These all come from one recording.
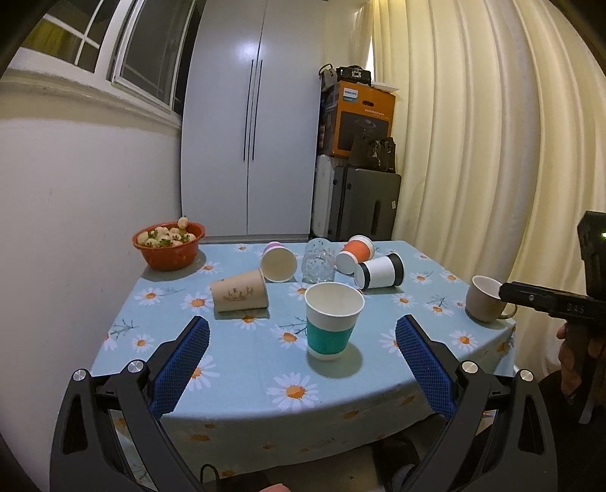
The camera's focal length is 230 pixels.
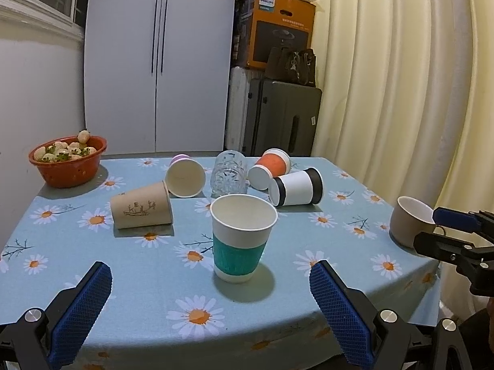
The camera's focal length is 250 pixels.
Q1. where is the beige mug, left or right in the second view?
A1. Right

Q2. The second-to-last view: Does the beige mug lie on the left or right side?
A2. Right

